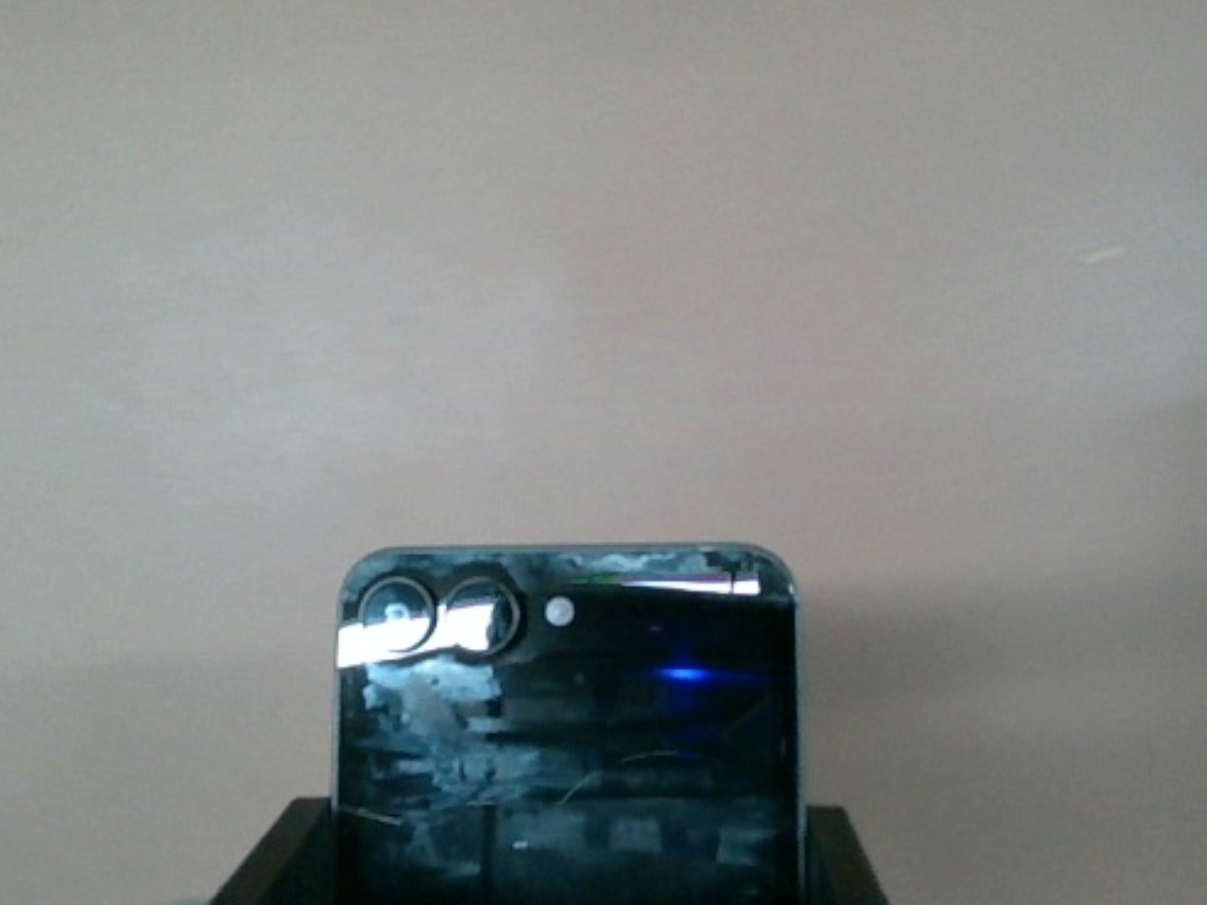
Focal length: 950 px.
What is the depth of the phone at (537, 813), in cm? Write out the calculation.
Physical size ≈ 7.2 cm
Edge pixels: (334, 813), (803, 813)
Apparent size = 803 - 334 = 469 px
Depth = focal length * physical size / apparent size = 950 * 7.2 / 469 = 14.6 cm
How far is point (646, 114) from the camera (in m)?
0.327
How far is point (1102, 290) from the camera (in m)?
0.336
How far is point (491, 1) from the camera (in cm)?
32.4
